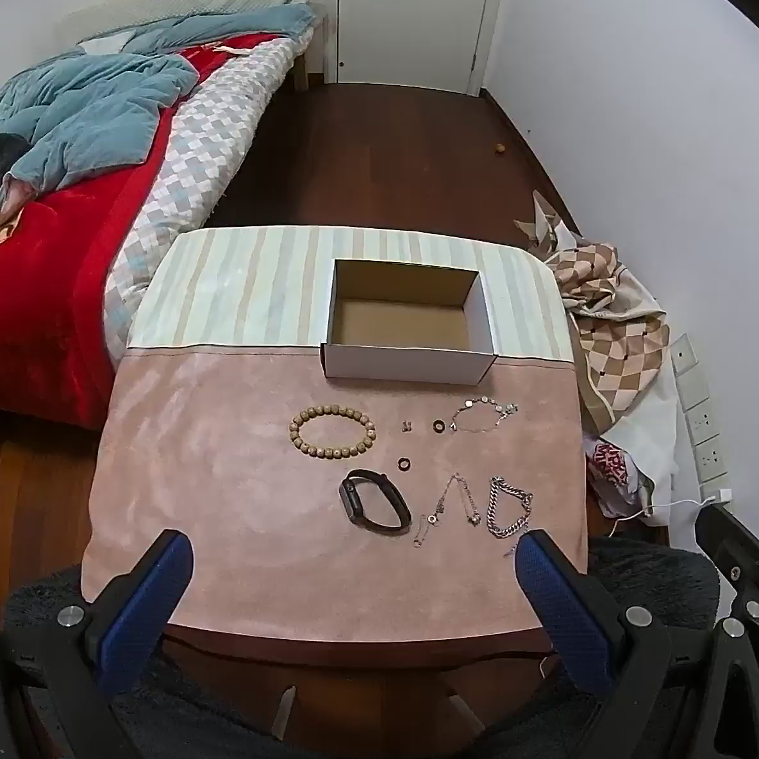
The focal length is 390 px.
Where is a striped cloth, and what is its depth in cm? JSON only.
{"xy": [258, 284], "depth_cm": 49.3}
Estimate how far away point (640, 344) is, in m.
0.72
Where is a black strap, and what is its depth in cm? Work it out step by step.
Position in the image: (350, 499)
Edges: (356, 469), (389, 534)
Span in pixels = √((389 − 356)² + (534 − 469)²) = 73 px
Physical span ≈ 7.3 cm
Distance = focal length × physical span ÷ span in pixels = 390 × 7.3 ÷ 73 = 39.0 cm
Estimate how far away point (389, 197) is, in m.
1.23
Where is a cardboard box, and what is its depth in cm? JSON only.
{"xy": [404, 322], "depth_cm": 47.6}
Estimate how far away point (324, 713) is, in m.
0.64
